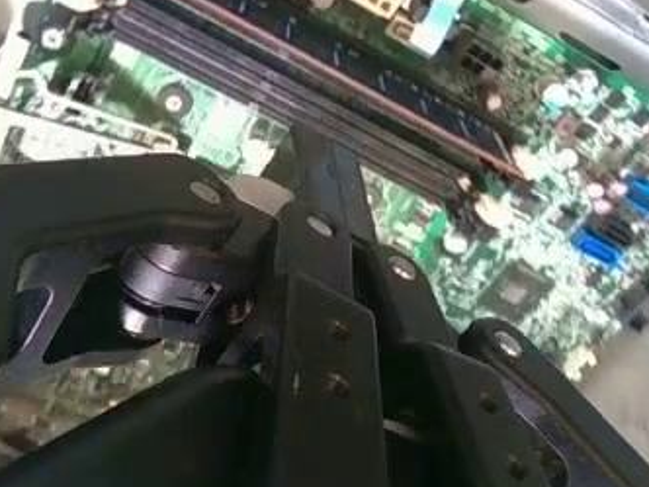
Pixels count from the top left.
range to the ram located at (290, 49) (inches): 8.5
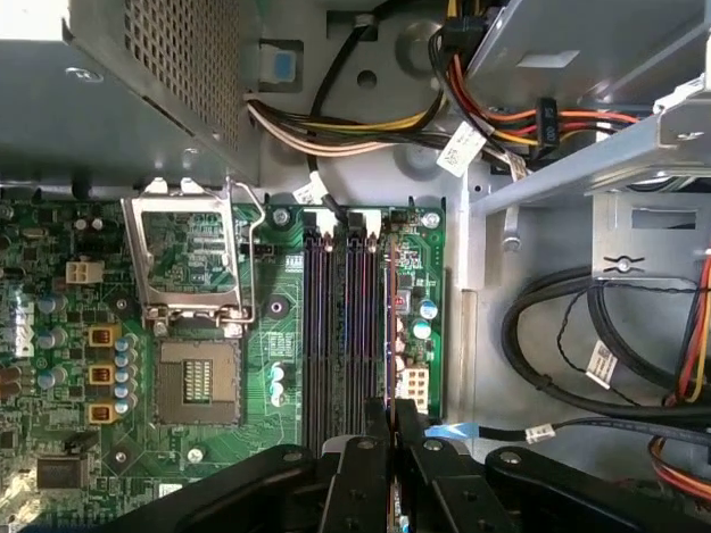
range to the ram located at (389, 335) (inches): 8.2
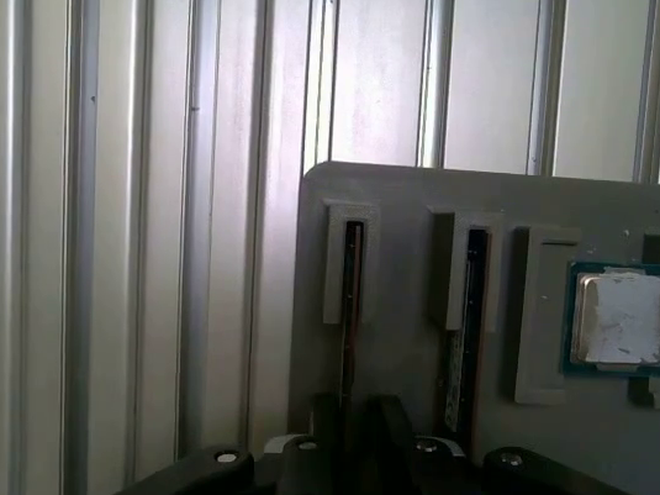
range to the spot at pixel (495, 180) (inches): 6.3
